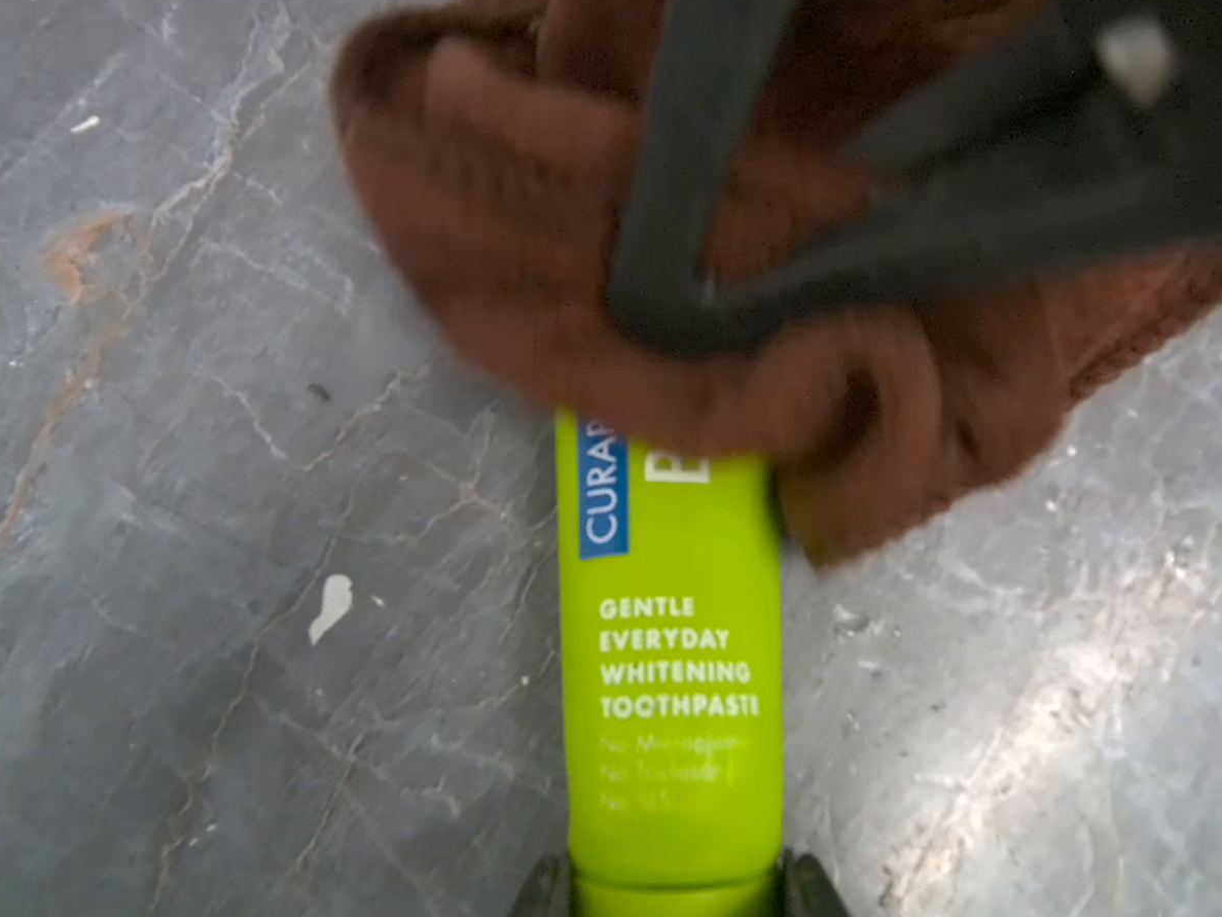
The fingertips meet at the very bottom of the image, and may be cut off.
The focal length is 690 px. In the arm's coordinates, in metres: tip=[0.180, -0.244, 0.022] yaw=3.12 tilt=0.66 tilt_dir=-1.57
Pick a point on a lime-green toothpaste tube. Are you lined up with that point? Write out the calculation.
Lime-green toothpaste tube: pixel (670, 682)
Spot straight below the gripper: (674, 886)
Error right in the picture ≈ -0.001 m
Error up in the picture ≈ 0.026 m
Picture right, in the arm's axes = (cos(yaw), sin(yaw)) = (cos(3.12), sin(3.12)) = (-1.000, 0.022)
Picture up, in the arm's axes = (-sin(yaw), cos(yaw)) = (-0.022, -1.000)
Move = error right * picture right + error up * picture up = -0.001 * (-1.000, 0.022) + 0.026 * (-0.022, -1.000) = (0.000, -0.026) m
New position = tip + move = (0.180, -0.244) + (0.000, -0.026) = (0.180, -0.270) m
Distance to move = sqrt(0.000^2 + (-0.026)^2) = 0.026 m
Lined up (within 0.02 m)? 0.026 >= 0.02, so no
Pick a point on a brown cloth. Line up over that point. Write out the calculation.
Brown cloth: pixel (506, 194)
Spot straight below the gripper: (674, 886)
Error right in the picture ≈ -0.021 m
Error up in the picture ≈ 0.086 m
Picture right, in the arm's axes = (cos(yaw), sin(yaw)) = (cos(3.12), sin(3.12)) = (-1.000, 0.022)
Picture up, in the arm's axes = (-sin(yaw), cos(yaw)) = (-0.022, -1.000)
Move = error right * picture right + error up * picture up = -0.021 * (-1.000, 0.022) + 0.086 * (-0.022, -1.000) = (0.019, -0.086) m
New position = tip + move = (0.180, -0.244) + (0.019, -0.086) = (0.199, -0.330) m
Distance to move = sqrt(0.019^2 + (-0.086)^2) = 0.088 m
Lined up before the move (within 0.02 m)? 0.088 >= 0.02, so no
